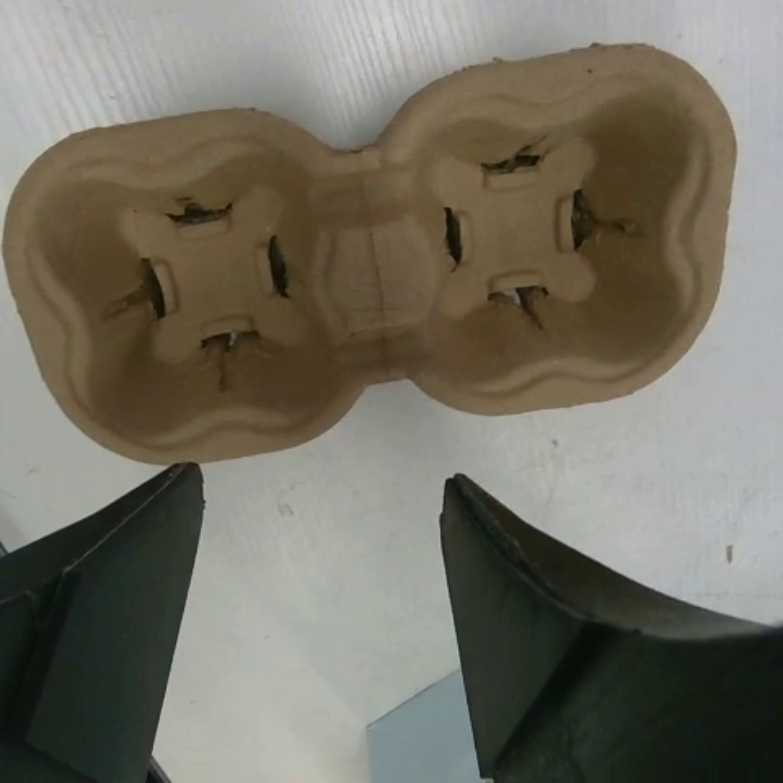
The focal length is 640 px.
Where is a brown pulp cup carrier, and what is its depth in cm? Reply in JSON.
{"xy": [221, 273], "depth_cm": 22.7}
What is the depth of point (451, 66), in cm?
22.4
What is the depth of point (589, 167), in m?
0.21
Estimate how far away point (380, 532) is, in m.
0.32
